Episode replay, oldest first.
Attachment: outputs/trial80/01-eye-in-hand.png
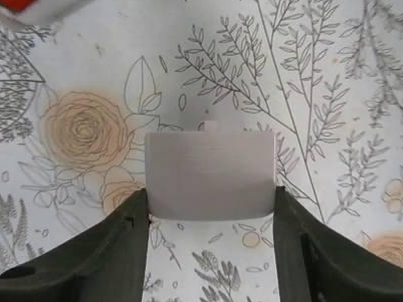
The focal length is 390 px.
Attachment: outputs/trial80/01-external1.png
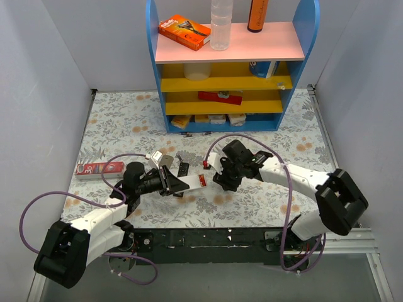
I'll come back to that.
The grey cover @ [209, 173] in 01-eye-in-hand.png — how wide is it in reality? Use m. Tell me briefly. The true width of the grey cover @ [209, 173] in 01-eye-in-hand.png is 0.049 metres.
